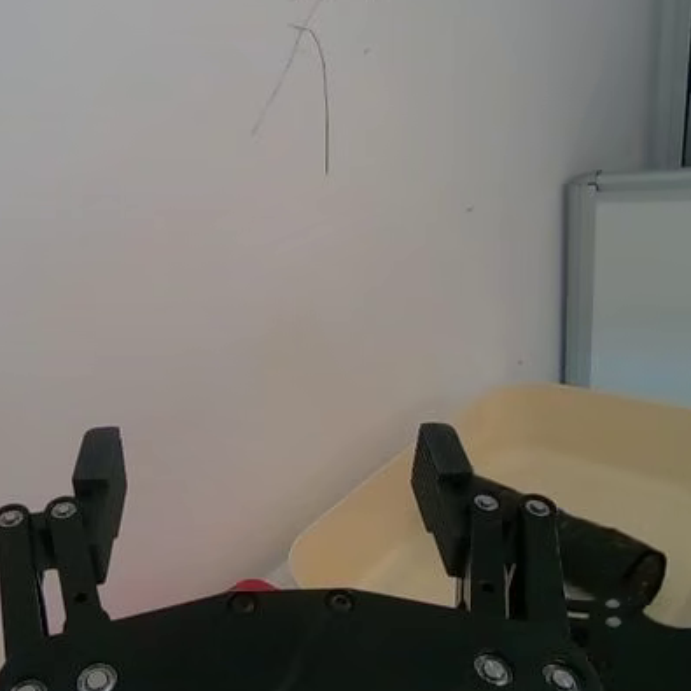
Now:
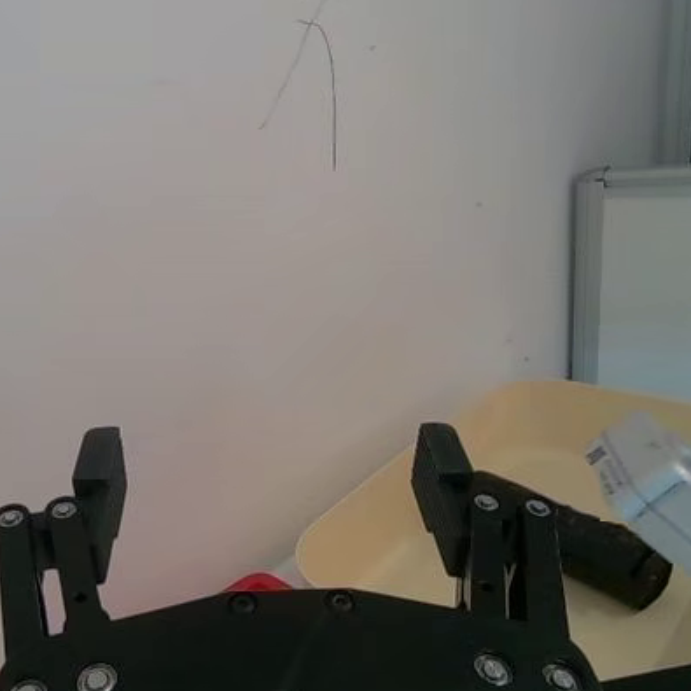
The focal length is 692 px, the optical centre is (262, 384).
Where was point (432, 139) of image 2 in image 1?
[426, 143]
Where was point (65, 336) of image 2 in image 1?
[58, 341]
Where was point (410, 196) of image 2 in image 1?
[403, 200]
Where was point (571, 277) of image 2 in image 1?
[564, 280]
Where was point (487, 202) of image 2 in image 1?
[480, 205]
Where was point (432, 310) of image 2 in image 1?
[426, 314]
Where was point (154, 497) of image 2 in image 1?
[148, 502]
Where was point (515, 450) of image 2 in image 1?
[509, 453]
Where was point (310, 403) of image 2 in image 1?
[304, 407]
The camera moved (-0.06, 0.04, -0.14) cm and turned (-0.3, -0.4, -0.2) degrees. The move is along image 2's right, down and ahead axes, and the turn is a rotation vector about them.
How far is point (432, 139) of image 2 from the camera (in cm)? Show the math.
In image 1: (426, 143)
Lens distortion: small
With the camera's turn undone = (426, 143) rotated by (0.3, 0.4, 0.2) degrees = (432, 139)
Parallax in x = 432 − 432 = 0 px, too small to triangulate
Depth by eye ≈ 61.2 cm
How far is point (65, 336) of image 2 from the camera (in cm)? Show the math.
In image 1: (58, 341)
Lens distortion: small
With the camera's turn undone = (58, 341) rotated by (0.3, 0.4, 0.2) degrees = (63, 337)
Parallax in x = 63 − 65 = -2 px, too small to triangulate
Depth by eye ≈ 40.6 cm
